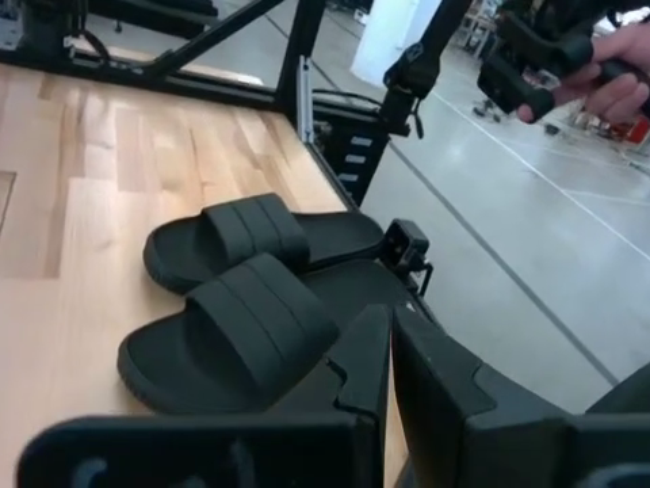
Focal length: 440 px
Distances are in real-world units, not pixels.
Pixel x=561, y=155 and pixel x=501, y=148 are 67 centimeters apart.
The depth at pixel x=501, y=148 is 331 centimeters.
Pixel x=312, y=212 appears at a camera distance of 51 centimeters.
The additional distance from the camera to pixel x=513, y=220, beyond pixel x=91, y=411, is 218 centimeters.
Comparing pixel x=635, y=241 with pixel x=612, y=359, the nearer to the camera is pixel x=612, y=359.
